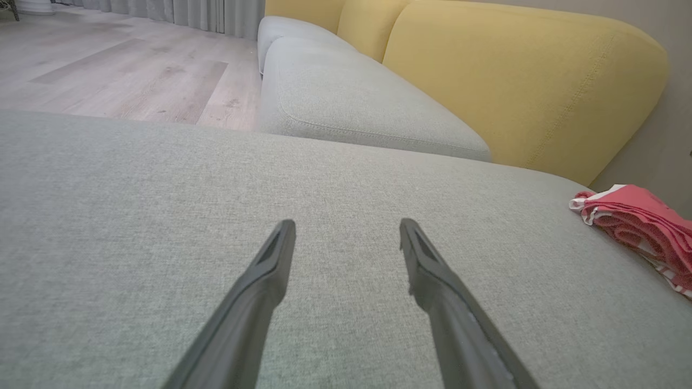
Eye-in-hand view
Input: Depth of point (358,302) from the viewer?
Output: 6.1 in
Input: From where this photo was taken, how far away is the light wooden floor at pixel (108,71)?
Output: 51.1 in
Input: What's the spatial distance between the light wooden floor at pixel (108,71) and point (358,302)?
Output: 72.4 in
